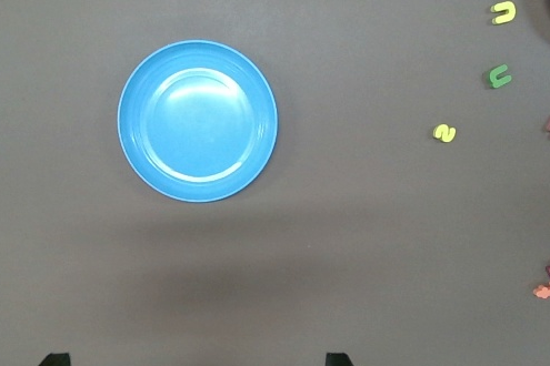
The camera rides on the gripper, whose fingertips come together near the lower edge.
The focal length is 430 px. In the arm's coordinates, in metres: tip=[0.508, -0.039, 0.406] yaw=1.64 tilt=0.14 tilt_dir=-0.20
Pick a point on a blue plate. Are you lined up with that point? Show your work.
Blue plate: at (197, 117)
Going straight down, the gripper lands at: (229, 179)
Error right in the image ≈ -0.040 m
Error up in the image ≈ 0.080 m
Image right, in the arm's axes = (cos(yaw), sin(yaw)) = (cos(1.64), sin(1.64)) = (-0.069, 0.998)
Image up, in the arm's axes = (-sin(yaw), cos(yaw)) = (-0.998, -0.069)
Move = error right × image right + error up × image up = -0.040 × (-0.069, 0.998) + 0.080 × (-0.998, -0.069) = (-0.077, -0.045) m
New position = tip + move = (0.508, -0.039) + (-0.077, -0.045) = (0.431, -0.084) m
Length of the move = √((-0.077)² + (-0.045)²) = 0.089 m
Lined up (within 0.02 m)? 0.089 ≥ 0.02, so no
